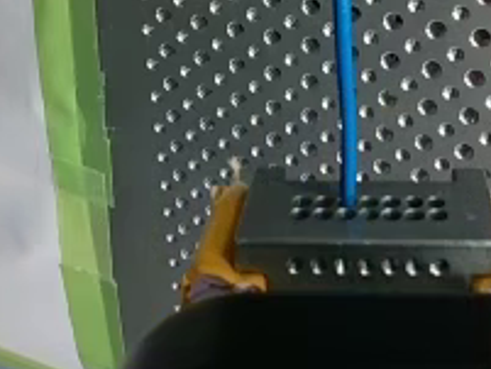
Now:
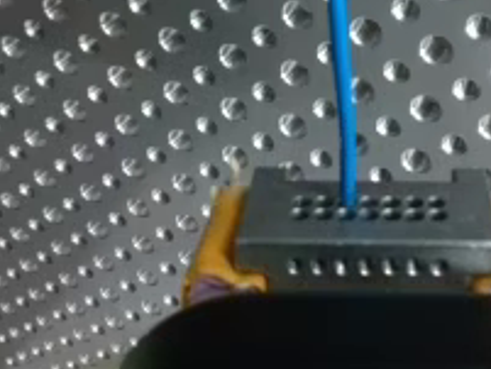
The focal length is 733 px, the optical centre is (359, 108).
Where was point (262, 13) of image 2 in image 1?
[403, 142]
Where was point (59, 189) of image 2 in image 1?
hidden
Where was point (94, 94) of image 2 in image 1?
hidden
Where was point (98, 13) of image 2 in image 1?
[300, 142]
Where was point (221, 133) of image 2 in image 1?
hidden
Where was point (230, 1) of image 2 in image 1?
[383, 135]
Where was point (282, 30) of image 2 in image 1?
[414, 151]
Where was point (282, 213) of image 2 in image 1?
on the gripper
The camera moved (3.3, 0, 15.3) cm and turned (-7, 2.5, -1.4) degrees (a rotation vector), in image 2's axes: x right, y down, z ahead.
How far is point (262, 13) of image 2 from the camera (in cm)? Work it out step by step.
Match in image 1: (403, 142)
Lens distortion: small
Corrected for the turn = (403, 142) rotated by (7, -2.5, 1.4) degrees = (371, 53)
Parallax in x = 371 - 262 = 109 px
Pixels from centre = 371 - 359 = 12 px
Depth = (focal length * move right - pixels from centre * move ahead) / parallax = (733 * 3.3 - 12 * 15.3) / 109 = (2418.9 - 183.6) / 109 = 2235.3 / 109 = 20.5 cm
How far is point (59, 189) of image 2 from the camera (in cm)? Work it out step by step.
Match in image 1: hidden, so can't triangulate
Estimated depth: about 28.7 cm
